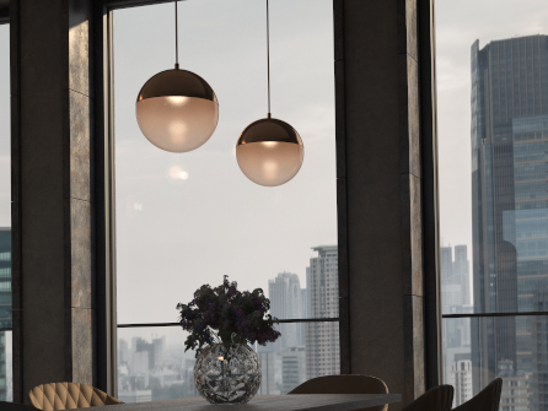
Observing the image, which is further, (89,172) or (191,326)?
(89,172)

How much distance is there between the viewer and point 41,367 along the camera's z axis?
6.02 metres

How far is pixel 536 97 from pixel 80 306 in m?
2.69

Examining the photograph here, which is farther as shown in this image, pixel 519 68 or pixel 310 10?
pixel 310 10

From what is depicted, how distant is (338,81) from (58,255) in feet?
6.02

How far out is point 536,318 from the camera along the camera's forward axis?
5.30m

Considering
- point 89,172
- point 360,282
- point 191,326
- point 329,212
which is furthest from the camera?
point 89,172

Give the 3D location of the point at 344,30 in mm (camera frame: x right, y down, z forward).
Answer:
(361, -881, 5583)

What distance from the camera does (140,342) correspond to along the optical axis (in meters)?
6.11

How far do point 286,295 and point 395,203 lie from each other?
0.85m

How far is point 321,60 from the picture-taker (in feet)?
19.4

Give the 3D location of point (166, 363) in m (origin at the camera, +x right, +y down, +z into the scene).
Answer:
(-0.60, 0.88, 6.04)

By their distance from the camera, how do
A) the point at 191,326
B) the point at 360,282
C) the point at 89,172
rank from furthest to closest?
the point at 89,172
the point at 360,282
the point at 191,326

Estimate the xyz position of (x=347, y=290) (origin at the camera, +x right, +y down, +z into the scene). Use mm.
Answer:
(364, 422, 5377)

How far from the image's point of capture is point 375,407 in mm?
4334

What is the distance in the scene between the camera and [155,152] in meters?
6.22

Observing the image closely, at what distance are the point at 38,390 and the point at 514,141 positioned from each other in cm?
275

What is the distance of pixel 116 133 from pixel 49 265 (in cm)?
85

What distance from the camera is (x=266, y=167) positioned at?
375 cm

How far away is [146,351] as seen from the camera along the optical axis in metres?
6.09

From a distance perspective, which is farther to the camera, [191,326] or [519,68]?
[519,68]

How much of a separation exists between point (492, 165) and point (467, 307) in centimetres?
73

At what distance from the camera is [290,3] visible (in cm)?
601
